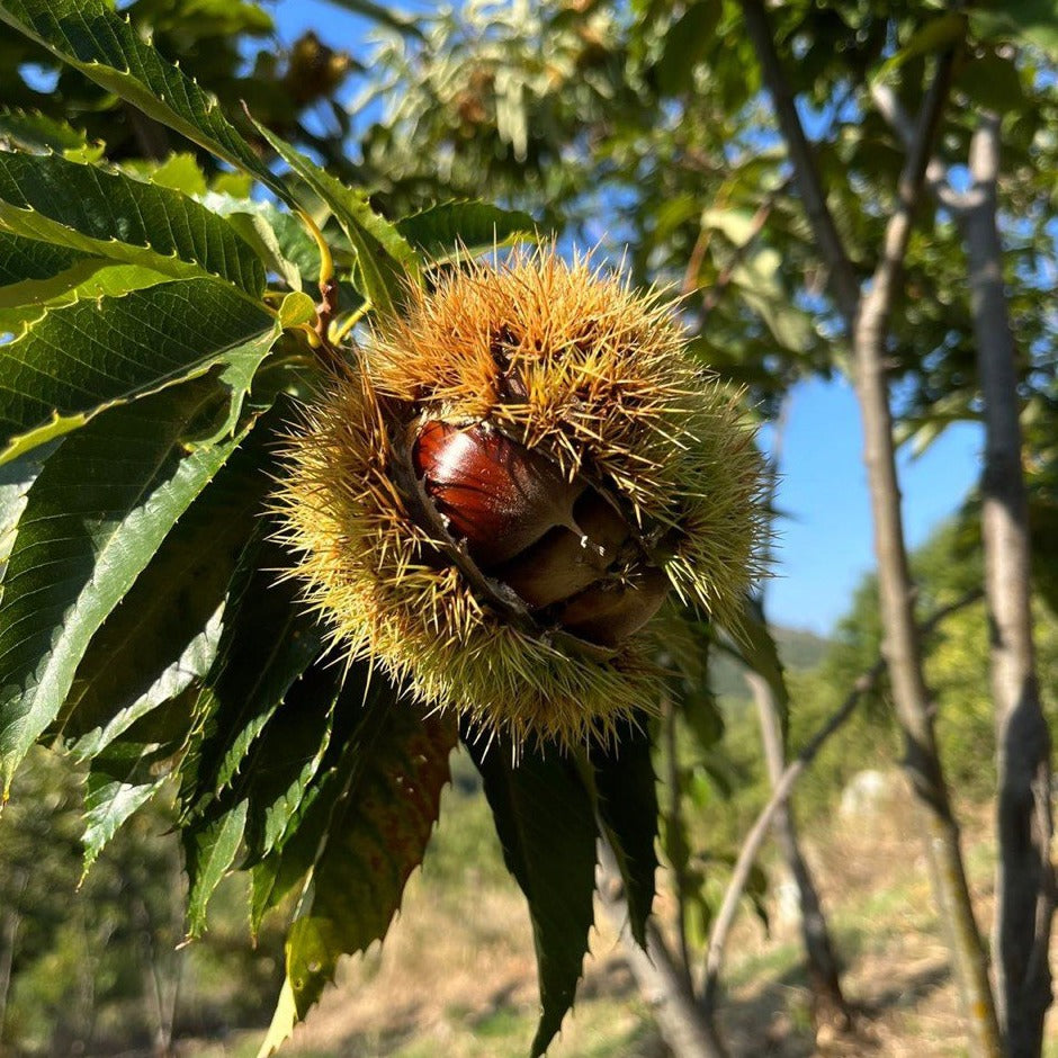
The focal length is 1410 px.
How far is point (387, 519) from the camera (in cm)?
25.6
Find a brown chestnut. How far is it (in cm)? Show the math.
Location: (491, 490)
Opposite edges: (414, 442), (574, 530)
Span in the image = sqrt((574 - 414)^2 + (530 - 442)^2) = 183 px
Physical span ≈ 3.3 cm
Depth = focal length * physical span / span in the image = 1410 * 3.3 / 183 = 25.4 cm
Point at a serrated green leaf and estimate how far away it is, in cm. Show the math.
Location: (168, 609)
Opposite edges: (80, 758), (274, 436)
Span in the image = sqrt((274 - 80)^2 + (758 - 436)^2) = 376 px
Physical span ≈ 7.2 cm
Depth = focal length * physical span / span in the image = 1410 * 7.2 / 376 = 27.0 cm
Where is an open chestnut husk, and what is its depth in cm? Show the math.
Location: (520, 496)
Opposite edges: (446, 706), (601, 274)
Span in the image = sqrt((601 - 446)^2 + (706 - 274)^2) = 459 px
Physical span ≈ 8.4 cm
Depth = focal length * physical span / span in the image = 1410 * 8.4 / 459 = 25.8 cm
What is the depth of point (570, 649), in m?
0.26
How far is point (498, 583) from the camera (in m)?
0.26
